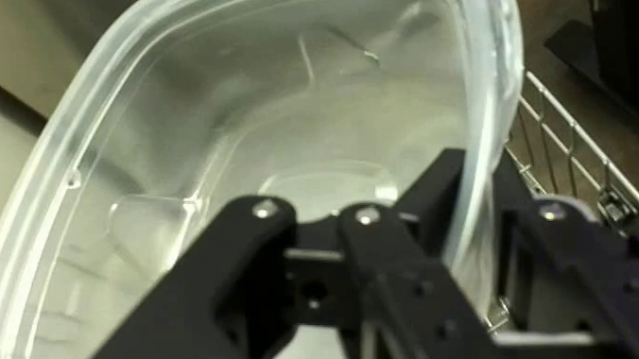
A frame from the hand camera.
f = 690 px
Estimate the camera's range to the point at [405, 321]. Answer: Around 9.3 centimeters.
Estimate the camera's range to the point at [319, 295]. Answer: Around 10.7 centimeters.
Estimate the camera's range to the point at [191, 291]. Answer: Around 10.7 centimeters.
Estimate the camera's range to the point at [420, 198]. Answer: Around 13.7 centimeters.
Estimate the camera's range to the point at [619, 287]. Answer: Around 10.0 centimeters.
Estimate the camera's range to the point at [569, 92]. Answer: Around 139.1 centimeters.
